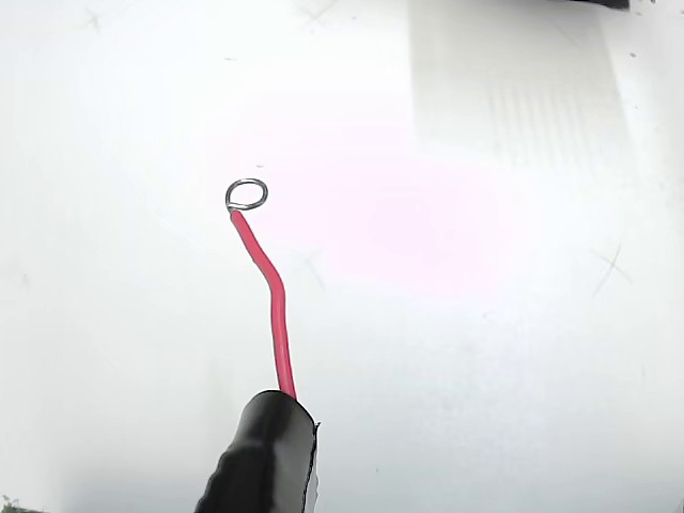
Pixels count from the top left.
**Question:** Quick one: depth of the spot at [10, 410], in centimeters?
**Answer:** Roughly 23.5 centimetres.

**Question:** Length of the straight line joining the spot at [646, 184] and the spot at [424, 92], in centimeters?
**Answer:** Just about 9.7 centimetres.

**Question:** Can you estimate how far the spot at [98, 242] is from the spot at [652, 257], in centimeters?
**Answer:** ~20.9 centimetres

